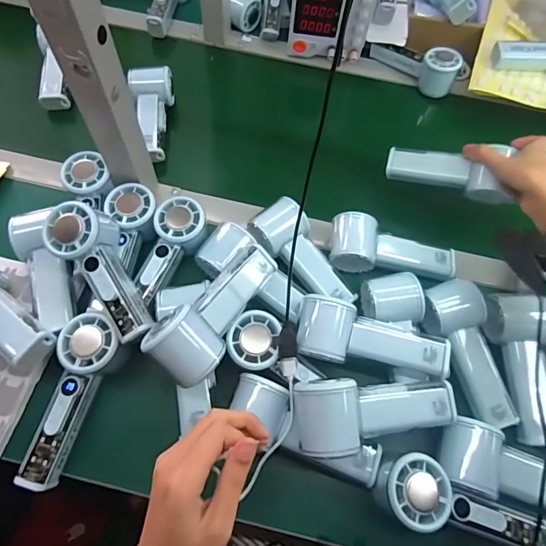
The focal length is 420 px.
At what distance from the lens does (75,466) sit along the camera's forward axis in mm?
446

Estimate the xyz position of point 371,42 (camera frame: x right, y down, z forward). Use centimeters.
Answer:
(16.5, -38.8, 65.1)

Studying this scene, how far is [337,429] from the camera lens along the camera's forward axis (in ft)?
1.26

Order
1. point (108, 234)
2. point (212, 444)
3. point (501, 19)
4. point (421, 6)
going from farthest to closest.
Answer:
point (421, 6) → point (501, 19) → point (108, 234) → point (212, 444)

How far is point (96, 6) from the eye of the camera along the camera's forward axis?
314 millimetres

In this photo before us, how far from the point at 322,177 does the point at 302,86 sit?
0.19 m

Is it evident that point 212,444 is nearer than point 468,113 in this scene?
Yes

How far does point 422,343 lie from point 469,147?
0.814 feet

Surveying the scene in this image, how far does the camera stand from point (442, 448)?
1.425ft

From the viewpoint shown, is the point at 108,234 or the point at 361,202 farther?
the point at 361,202

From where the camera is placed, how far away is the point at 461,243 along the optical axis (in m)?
0.74

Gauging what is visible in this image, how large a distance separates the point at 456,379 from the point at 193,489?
30.6 cm

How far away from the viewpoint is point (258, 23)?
0.70 metres

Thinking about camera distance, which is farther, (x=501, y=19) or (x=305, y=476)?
(x=501, y=19)

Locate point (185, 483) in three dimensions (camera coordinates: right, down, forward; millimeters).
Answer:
(-56, 133, 293)

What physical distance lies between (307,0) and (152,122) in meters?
0.30

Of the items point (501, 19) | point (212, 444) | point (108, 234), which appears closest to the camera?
point (212, 444)

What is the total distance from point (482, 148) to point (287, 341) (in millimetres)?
318

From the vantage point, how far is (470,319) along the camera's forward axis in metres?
0.46

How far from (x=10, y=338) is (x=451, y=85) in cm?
70.2

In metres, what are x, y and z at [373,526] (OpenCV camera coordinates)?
(0.097, 0.239, 0.436)

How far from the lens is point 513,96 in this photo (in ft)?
1.93

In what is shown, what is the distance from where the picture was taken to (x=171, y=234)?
476mm
